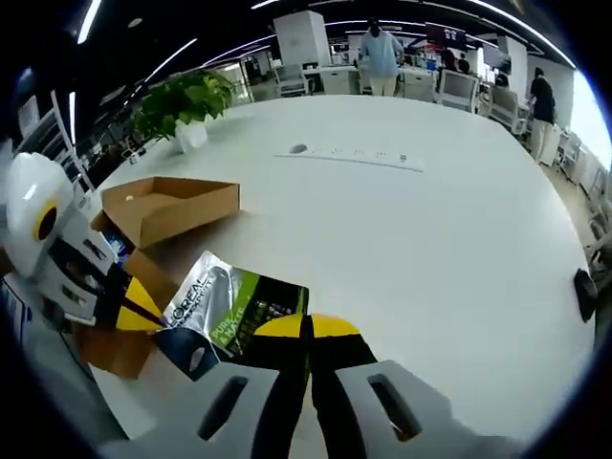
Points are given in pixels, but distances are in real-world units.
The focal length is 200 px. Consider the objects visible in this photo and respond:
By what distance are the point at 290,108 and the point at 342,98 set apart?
225 mm

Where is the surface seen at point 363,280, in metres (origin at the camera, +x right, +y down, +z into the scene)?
(0.056, 0.054, 0.188)

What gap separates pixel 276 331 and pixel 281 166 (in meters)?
0.32

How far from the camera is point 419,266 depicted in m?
0.18

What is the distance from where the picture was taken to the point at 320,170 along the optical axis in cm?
33.1

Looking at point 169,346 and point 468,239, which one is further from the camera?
point 468,239

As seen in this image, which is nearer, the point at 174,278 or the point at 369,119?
the point at 174,278

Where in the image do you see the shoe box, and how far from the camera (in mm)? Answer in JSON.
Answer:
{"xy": [163, 211], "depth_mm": 157}

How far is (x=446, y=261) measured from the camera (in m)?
0.18

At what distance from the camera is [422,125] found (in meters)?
0.43

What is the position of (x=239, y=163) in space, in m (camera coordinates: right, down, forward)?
(-0.149, -0.139, 0.413)

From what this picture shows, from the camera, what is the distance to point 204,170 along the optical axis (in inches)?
16.99

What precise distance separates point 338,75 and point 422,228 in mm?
2976

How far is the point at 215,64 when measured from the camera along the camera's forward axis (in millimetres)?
4104

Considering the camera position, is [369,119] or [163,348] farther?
[369,119]

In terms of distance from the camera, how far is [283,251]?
0.23 metres

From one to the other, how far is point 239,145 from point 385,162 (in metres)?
0.38

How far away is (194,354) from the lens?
0.13m

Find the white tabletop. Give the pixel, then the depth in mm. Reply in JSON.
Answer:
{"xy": [430, 219], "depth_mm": 222}
